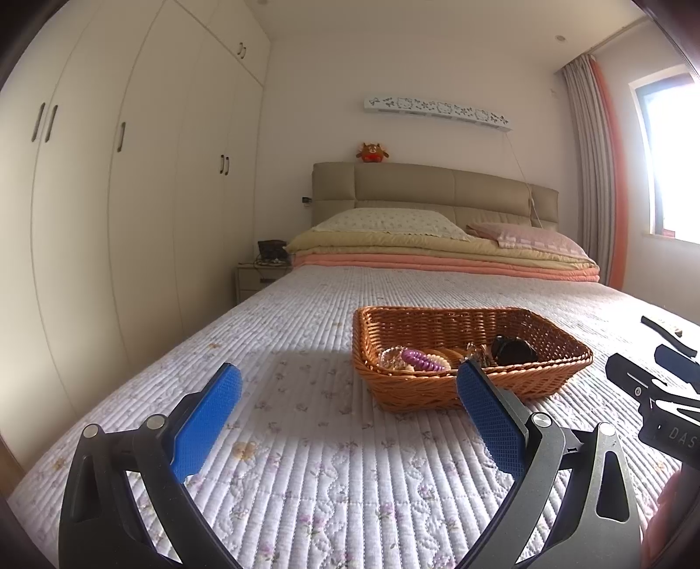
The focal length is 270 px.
[request] what is distance of point x=318, y=465 to the camera
[reply] 18.0 cm.
[request] What depth would a depth sensor at the camera report for point x=439, y=286?
[reply] 85.5 cm.
[request] How far does point x=301, y=473 sit from point x=318, y=465?
[reply] 1.7 cm.
[request] Point x=418, y=214 and point x=301, y=473: which is further from the camera?
[reply] Point x=418, y=214.
[request] Depth ordering question: point x=580, y=250 in front of point x=467, y=507 relative to the camera? (yes/no)
[reply] No.
[request] Between point x=439, y=286 and point x=467, y=507, what's the distance?
[reply] 77.3 cm.
[request] Estimate depth: point x=181, y=322.
[reply] 116.4 cm.
